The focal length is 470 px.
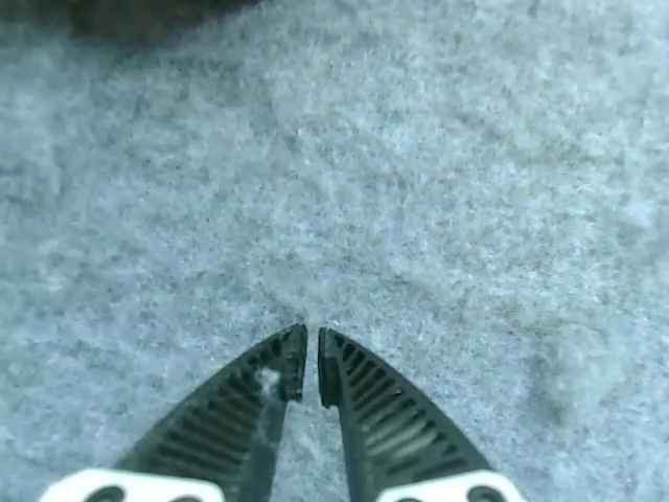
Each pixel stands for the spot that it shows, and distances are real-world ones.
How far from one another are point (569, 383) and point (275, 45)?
133 millimetres

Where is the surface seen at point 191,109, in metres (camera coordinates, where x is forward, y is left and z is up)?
(0.140, 0.046, 0.042)

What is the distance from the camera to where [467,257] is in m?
0.140

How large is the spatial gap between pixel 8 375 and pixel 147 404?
0.038 meters

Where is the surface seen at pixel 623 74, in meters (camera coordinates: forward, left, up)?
(0.151, -0.088, 0.057)

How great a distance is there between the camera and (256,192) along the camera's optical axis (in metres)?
0.138

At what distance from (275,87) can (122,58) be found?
46mm

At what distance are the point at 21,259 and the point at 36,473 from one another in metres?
0.057

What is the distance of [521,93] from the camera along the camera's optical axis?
148mm

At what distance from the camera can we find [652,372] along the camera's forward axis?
0.139 m

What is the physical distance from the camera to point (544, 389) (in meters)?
0.136

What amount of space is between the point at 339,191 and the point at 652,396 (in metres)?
0.110

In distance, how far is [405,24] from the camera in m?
0.148

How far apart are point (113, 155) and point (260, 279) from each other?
5.6 centimetres

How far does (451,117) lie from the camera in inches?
5.72

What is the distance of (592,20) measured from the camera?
153mm

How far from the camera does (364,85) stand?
14.5 centimetres

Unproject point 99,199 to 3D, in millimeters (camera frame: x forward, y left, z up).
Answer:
(135, 70, 15)
